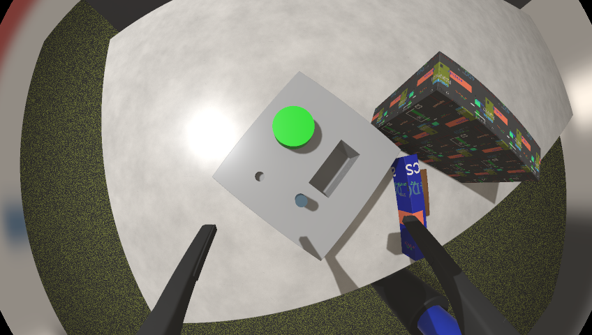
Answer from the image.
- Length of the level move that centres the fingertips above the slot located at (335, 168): 5.2 cm
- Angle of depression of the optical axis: 86°
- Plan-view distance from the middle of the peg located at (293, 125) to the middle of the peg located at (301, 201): 7.5 cm
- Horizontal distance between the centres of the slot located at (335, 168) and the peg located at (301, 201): 5.0 cm
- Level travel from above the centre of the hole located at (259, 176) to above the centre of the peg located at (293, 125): 6.2 cm
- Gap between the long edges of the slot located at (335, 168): 2.7 cm
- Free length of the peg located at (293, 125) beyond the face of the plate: 1.9 cm
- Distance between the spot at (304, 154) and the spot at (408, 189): 13.7 cm
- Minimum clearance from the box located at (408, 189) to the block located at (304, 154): 1.0 cm
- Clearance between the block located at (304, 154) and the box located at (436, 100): 0.6 cm
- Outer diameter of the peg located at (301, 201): 1.2 cm
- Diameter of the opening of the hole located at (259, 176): 1.1 cm
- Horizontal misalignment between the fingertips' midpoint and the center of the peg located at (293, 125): 8.0 cm
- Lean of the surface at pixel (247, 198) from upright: 90°
